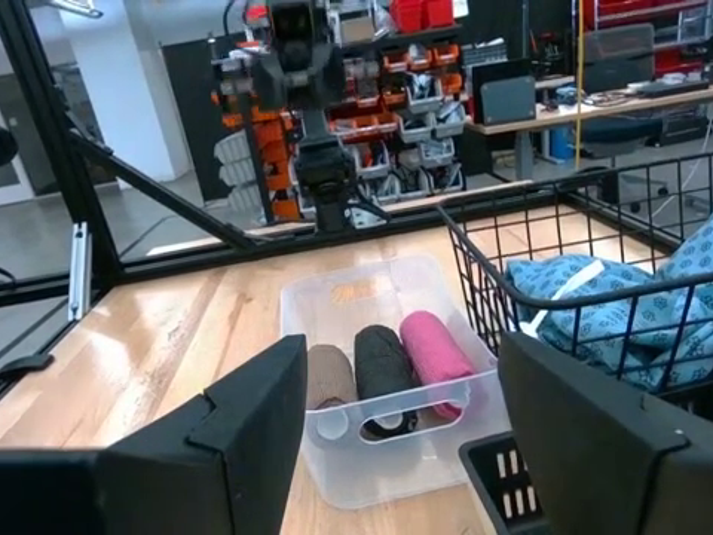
Kindly provide the distance between the point at (401, 95) and the dark roll at (383, 364).
Answer:
2.153 metres
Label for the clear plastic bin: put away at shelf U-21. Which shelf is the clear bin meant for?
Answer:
The clear bin is meant for shelf U-21.
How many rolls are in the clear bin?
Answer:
Three
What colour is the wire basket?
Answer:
Black
What distance is the brown roll at (326, 370) from the camera at?
Answer:
0.351 metres
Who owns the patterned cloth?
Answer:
I can't tell who owns the cloth from the photo.
How long would a straight line from the brown roll at (326, 370) to the point at (89, 320) be?
Answer:
0.469 metres
